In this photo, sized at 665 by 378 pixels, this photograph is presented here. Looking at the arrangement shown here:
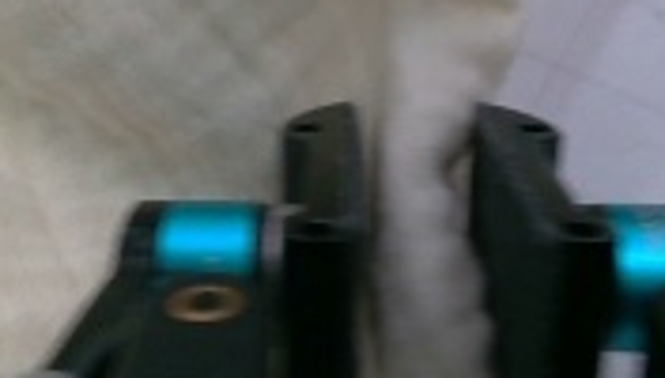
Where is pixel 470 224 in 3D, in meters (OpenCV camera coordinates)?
(0.016, 0.004, 0.098)

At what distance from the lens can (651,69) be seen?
0.136 meters

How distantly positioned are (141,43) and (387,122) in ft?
0.100

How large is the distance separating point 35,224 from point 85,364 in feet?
0.119

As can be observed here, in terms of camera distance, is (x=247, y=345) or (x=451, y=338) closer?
(x=247, y=345)

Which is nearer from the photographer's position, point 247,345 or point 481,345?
point 247,345

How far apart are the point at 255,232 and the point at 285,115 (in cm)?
2.2

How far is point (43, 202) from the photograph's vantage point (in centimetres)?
10.1

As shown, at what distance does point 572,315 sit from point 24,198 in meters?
0.065

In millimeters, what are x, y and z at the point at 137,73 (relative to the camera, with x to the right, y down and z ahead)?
(-23, -14, 97)

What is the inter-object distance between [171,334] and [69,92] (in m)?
0.044

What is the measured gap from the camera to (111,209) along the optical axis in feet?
0.340

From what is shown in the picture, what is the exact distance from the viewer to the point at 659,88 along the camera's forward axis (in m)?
0.134

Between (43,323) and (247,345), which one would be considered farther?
(43,323)

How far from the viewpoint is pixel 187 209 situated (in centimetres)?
8.5

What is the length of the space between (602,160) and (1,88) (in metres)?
0.088

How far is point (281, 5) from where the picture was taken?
3.73 inches

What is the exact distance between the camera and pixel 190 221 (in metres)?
0.083

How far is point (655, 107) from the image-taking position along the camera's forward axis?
13.2cm

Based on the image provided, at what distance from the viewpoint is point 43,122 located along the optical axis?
0.337ft

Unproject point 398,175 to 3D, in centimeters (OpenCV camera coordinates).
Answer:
(0.8, -0.2, 9.5)
